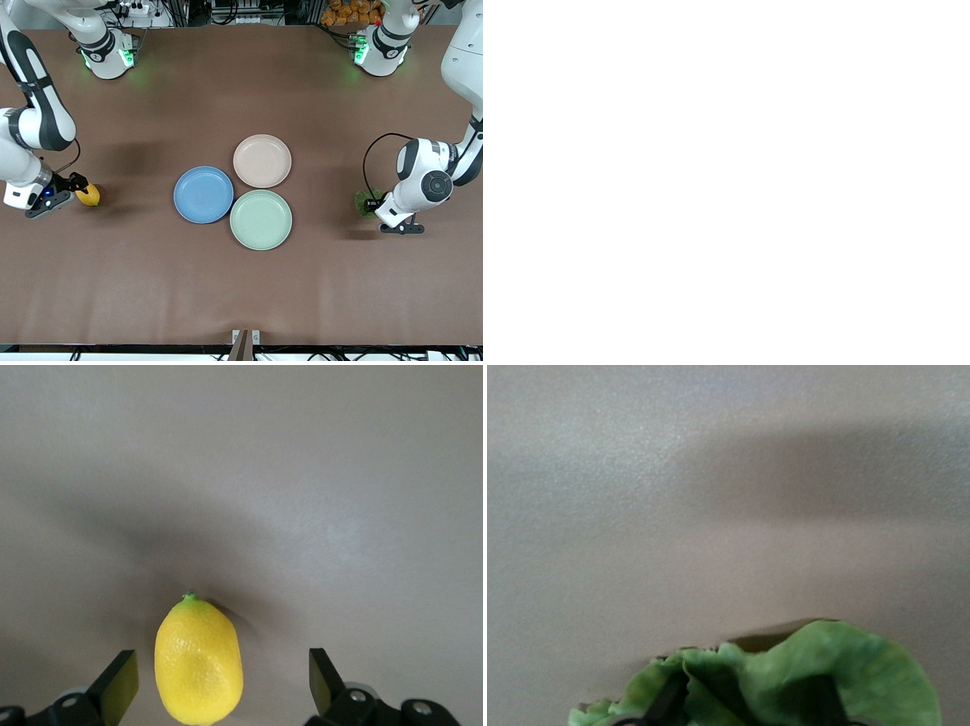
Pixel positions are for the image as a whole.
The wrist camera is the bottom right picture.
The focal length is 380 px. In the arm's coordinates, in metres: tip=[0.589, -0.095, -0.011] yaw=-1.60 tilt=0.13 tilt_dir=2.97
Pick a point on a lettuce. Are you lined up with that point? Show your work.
Lettuce: at (870, 677)
Spot straight below the gripper: (750, 706)
Gap right in the picture ≈ 0.046 m
Gap up in the picture ≈ 0.024 m
Picture right, in the arm's axes = (cos(yaw), sin(yaw)) = (cos(-1.60), sin(-1.60)) = (-0.029, -1.000)
Picture up, in the arm's axes = (-sin(yaw), cos(yaw)) = (1.000, -0.029)
Move = gap right · picture right + gap up · picture up = 0.046 · (-0.029, -1.000) + 0.024 · (1.000, -0.029) = (0.023, -0.047) m
Goal = tip + move = (0.589, -0.095) + (0.023, -0.047) = (0.612, -0.142) m
Length of the move = √(0.023² + (-0.047)²) = 0.052 m
Lined up (within 0.02 m)? 0.052 ≥ 0.02, so no
